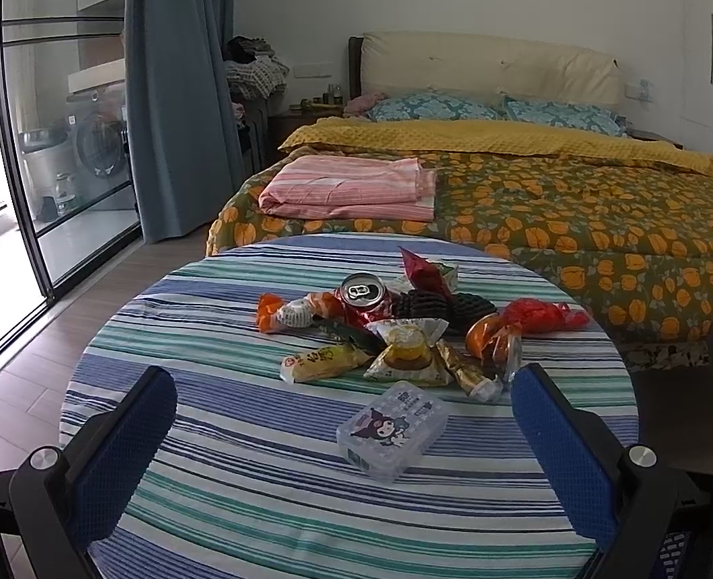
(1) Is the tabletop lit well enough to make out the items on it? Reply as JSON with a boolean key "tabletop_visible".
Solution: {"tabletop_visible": true}
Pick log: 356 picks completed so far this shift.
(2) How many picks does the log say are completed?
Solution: The log says 356 picks are completed so far this shift.
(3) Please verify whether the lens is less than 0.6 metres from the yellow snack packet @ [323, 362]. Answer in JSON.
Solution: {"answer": true}
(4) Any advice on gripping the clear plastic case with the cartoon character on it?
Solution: Grip it by its opposite sides with light force so the plastic doesn't crack or pop open.
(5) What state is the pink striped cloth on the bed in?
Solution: folded, lying flat
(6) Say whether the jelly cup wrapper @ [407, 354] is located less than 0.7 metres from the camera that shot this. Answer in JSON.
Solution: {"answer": true}
